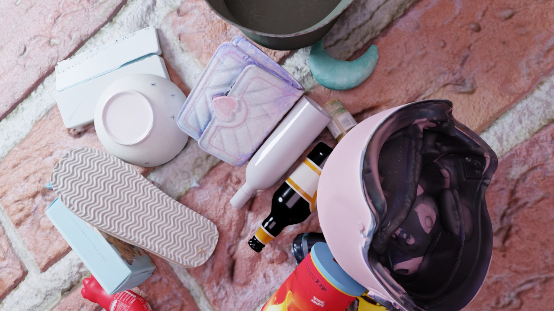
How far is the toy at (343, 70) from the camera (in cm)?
60.5
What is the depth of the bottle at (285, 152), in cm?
58.1
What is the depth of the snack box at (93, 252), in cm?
61.6
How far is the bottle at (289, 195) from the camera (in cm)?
57.3
